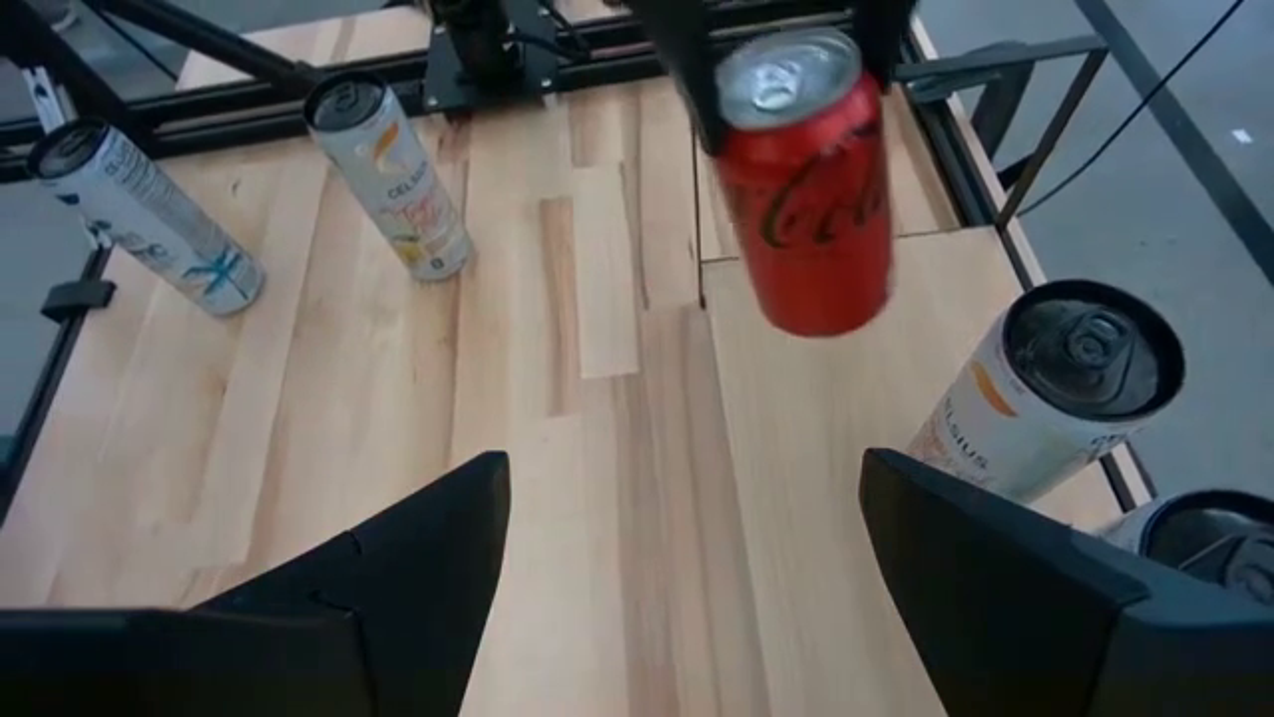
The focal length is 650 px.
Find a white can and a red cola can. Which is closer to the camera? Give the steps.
White can: pixel (361, 128), depth ~ 39.1 cm
Red cola can: pixel (803, 178), depth ~ 23.5 cm
Depths: 23.5 < 39.1
Closer: red cola can
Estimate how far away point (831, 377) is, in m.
0.39
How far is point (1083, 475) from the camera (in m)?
0.35
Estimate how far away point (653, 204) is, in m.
0.54
